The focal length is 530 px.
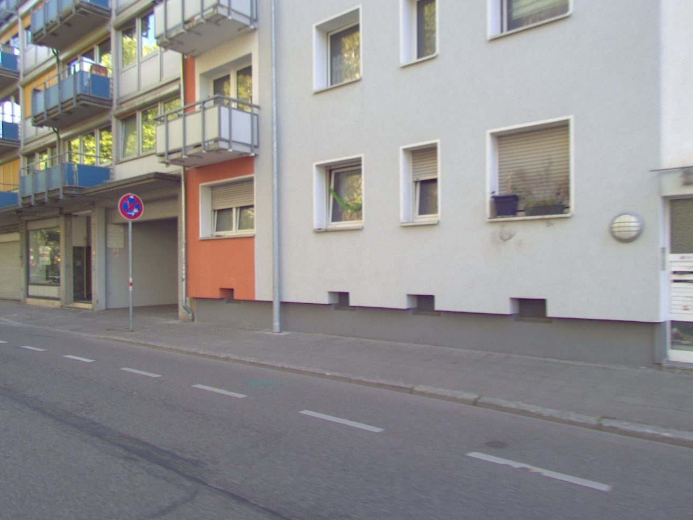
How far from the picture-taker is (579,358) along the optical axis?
7544mm

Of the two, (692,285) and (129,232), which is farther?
(129,232)

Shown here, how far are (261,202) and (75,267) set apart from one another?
11.2 metres

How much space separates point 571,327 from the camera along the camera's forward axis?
7662 mm

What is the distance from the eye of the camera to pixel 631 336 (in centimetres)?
717

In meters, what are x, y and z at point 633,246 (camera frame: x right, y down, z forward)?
(3.74, -0.17, 6.98)

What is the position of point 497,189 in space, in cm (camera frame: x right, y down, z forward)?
(240, -109, 846)

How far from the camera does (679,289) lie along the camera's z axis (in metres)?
7.05

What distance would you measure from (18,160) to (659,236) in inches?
938

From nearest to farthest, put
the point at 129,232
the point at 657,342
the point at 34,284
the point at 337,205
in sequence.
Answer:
the point at 657,342 < the point at 337,205 < the point at 129,232 < the point at 34,284

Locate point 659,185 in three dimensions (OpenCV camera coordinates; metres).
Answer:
(3.98, -0.92, 6.81)

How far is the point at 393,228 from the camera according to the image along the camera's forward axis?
9426mm

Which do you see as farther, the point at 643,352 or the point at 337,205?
the point at 337,205

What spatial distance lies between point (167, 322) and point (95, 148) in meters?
9.29

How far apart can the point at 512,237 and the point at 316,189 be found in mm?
4241

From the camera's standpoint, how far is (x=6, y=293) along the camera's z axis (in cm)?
2326

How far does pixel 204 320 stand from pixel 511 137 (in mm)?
8679

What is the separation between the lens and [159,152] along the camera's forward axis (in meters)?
12.5

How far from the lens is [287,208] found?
36.9 ft

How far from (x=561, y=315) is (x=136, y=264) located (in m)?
15.2

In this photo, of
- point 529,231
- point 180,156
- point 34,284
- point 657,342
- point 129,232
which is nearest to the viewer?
point 657,342

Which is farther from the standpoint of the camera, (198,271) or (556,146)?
(198,271)

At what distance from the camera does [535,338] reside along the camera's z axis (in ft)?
26.2
